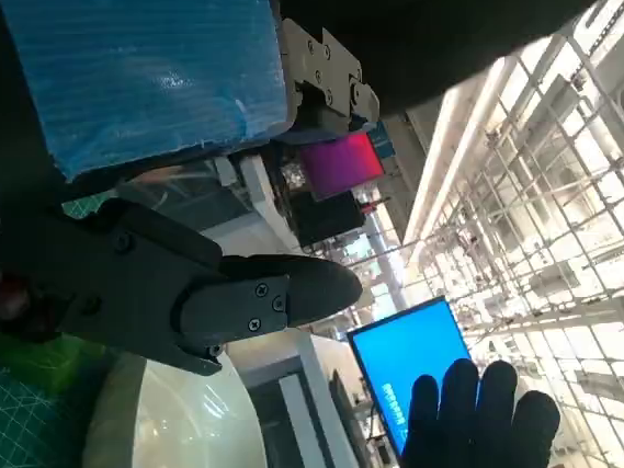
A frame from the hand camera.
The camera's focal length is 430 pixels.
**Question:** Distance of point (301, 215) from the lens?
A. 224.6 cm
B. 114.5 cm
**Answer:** A. 224.6 cm

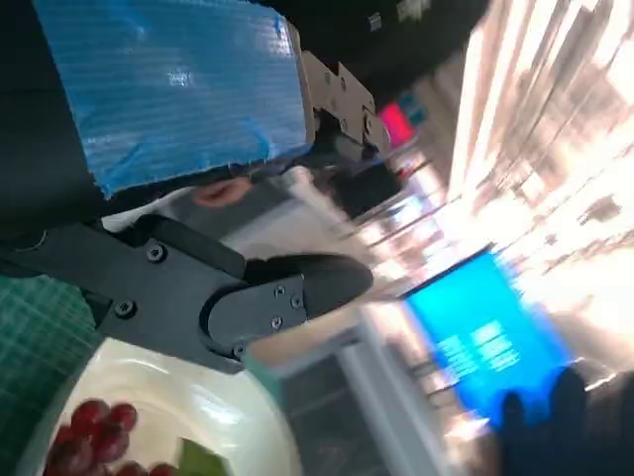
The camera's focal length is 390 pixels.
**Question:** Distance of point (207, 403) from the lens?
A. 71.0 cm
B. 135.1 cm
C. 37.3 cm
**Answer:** C. 37.3 cm

